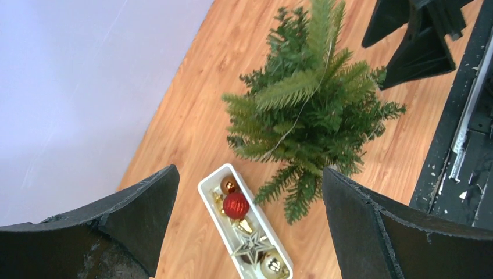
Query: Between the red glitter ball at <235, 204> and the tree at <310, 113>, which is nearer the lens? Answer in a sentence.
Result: I'd say the tree.
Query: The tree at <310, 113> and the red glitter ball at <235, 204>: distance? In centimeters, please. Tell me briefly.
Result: About 33.8 centimetres.
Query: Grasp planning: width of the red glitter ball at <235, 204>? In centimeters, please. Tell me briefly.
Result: Probably around 5.6 centimetres.
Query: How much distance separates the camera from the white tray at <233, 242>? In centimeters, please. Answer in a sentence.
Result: The depth is 54.5 centimetres.
